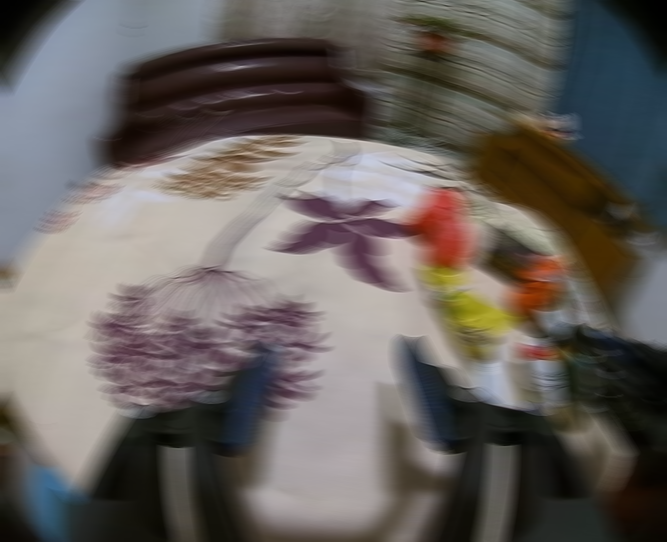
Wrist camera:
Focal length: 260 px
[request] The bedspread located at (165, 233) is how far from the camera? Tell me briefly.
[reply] About 20.7 cm from the camera.
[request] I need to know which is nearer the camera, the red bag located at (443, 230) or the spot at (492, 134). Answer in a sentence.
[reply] The red bag located at (443, 230) is in front.
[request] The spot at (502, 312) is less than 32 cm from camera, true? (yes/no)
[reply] Yes.
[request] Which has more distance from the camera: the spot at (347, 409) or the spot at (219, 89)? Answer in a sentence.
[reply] The spot at (219, 89) is further.
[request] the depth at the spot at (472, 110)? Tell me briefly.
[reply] About 162.2 cm.
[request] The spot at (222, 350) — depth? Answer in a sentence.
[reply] I'd say 13.8 cm.
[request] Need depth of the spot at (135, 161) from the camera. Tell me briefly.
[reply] Around 106.1 cm.
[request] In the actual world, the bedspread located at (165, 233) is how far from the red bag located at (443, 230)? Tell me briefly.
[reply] Around 24.8 cm, point to point.
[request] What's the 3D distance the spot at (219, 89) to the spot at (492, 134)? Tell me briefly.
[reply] Best guess: 203.5 cm.
